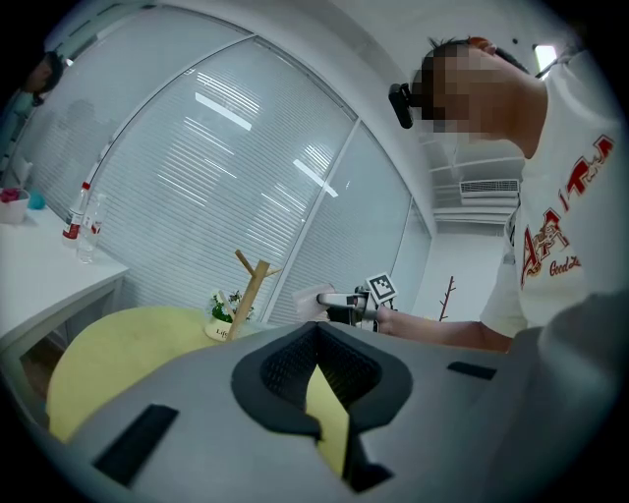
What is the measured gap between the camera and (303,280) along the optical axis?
86.9 cm

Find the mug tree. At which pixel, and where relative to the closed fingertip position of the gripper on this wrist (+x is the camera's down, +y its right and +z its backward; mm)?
[251,286], offset (9, -120, -135)

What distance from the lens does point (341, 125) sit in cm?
92.3

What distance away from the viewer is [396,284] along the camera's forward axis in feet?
4.951

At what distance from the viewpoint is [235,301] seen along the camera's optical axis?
496 millimetres

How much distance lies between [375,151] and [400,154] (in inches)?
19.21

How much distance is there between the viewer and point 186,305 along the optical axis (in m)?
0.544

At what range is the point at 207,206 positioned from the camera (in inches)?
22.45

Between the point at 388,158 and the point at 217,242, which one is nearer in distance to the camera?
the point at 217,242

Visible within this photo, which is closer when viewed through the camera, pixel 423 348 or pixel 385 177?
pixel 423 348

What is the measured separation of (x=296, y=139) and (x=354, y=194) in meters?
0.545

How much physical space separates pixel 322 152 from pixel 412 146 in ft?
5.290

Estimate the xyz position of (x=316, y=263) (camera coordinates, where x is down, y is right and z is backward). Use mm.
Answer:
(79, 12, -911)

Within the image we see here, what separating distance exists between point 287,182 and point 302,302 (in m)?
0.681

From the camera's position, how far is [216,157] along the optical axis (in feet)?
1.816

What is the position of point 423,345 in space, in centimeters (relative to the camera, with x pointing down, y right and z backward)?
(5.6, 6.4, -6.8)

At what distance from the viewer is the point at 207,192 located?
56.0 centimetres

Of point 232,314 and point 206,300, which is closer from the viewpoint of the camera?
point 232,314
